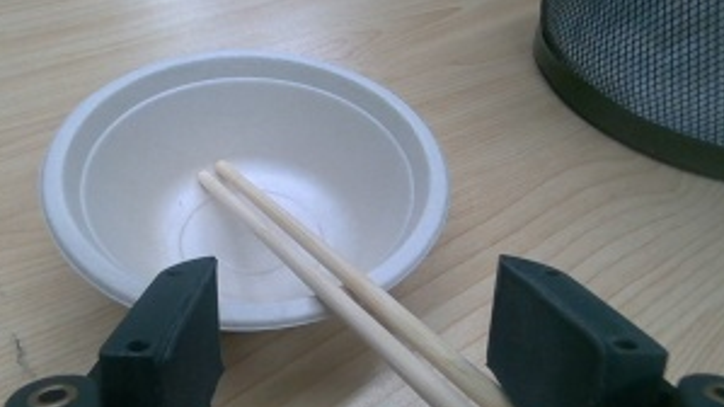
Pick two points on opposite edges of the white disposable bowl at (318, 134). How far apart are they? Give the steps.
True size ≈ 12.8 cm
Opposite edges: (42, 191), (446, 191)
Size in the image = 446 − 42 = 404 px
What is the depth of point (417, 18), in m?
0.34
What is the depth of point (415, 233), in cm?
16.4
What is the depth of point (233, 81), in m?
0.21
